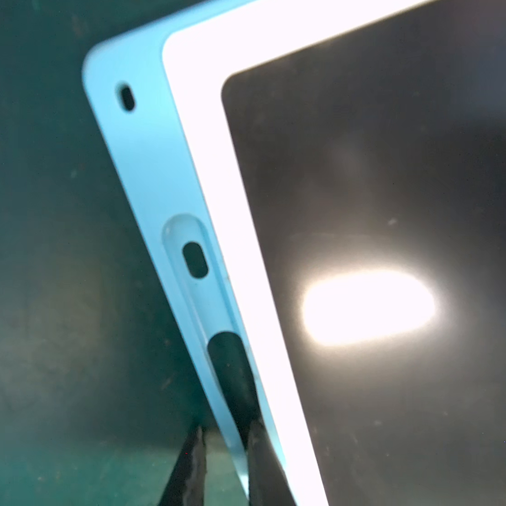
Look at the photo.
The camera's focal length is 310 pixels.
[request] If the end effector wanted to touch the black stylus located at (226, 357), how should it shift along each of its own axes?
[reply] 0.0 cm to the left / 2.6 cm up / 0.0 cm back
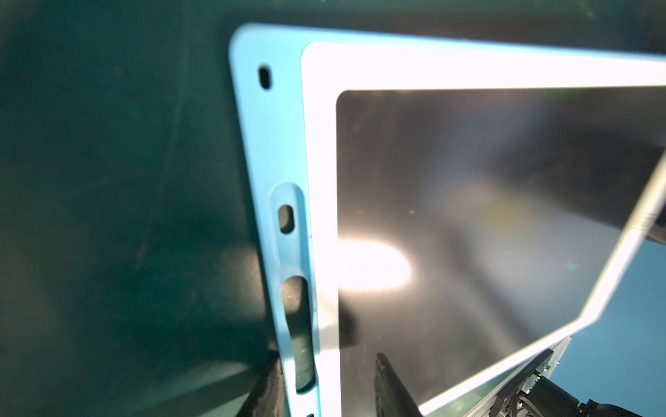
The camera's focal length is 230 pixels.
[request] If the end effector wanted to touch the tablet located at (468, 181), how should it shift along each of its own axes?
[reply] 5.9 cm to the right / 5.8 cm up / 3.3 cm forward
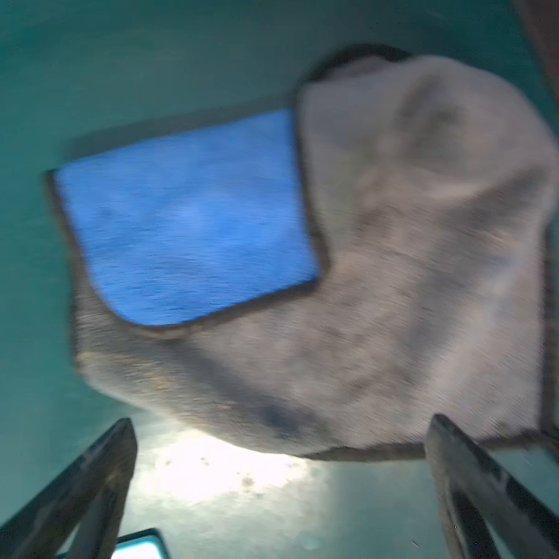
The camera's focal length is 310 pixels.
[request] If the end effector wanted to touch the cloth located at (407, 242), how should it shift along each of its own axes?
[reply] 7.6 cm to the right / 1.8 cm up / 10.5 cm forward
